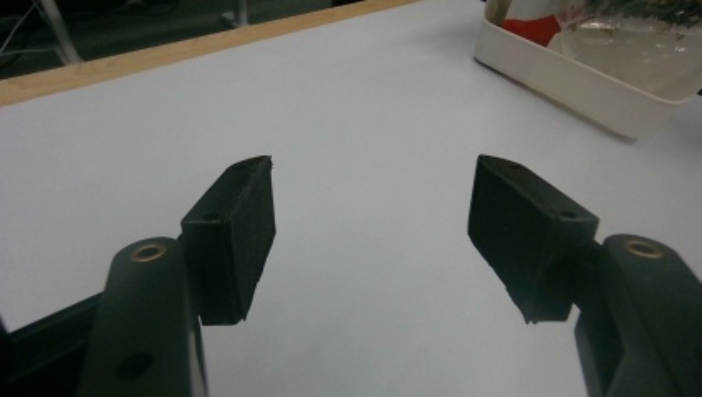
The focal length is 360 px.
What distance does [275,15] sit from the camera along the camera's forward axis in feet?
6.405

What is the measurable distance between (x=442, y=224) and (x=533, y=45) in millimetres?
259

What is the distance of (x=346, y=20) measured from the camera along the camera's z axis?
47.9cm

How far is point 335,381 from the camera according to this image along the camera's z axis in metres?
0.178

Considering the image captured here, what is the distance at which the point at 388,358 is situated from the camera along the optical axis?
0.189 metres

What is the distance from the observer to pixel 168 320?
0.185 ft

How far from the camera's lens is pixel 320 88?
357 mm

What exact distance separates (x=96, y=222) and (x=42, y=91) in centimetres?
19.5

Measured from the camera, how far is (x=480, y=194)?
10.1 centimetres

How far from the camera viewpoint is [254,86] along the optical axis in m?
0.341

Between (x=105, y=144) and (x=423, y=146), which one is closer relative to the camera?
(x=105, y=144)

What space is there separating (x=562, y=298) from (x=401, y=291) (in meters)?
0.143

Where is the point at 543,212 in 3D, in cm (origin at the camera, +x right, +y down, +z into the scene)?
(4.2, 0.3, 7.7)

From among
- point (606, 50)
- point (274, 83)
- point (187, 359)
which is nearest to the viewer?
point (187, 359)

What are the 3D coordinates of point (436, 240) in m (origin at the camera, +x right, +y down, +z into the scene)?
(0.060, 0.030, 0.249)

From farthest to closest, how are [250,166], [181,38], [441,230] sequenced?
[181,38], [441,230], [250,166]

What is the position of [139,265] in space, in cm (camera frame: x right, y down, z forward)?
(-4.0, 1.3, 6.8)

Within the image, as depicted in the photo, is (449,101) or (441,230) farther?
(449,101)

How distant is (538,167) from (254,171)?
0.995 ft

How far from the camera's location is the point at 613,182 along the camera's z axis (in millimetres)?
326

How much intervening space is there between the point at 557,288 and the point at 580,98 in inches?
15.05

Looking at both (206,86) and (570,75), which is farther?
(570,75)

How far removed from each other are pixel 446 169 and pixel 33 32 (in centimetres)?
192.2
